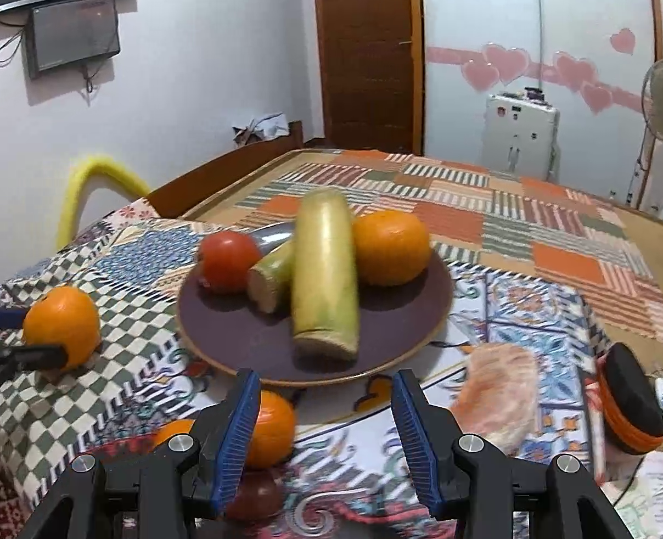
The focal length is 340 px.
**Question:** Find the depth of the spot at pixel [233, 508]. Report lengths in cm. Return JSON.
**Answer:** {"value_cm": 11.3}

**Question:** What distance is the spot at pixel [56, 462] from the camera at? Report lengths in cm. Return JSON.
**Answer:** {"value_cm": 12.6}

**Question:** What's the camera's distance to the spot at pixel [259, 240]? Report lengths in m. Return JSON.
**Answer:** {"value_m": 0.296}

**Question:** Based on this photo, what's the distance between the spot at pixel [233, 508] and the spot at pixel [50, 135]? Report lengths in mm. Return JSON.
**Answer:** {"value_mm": 1398}

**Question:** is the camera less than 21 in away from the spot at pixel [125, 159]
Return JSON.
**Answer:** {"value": false}

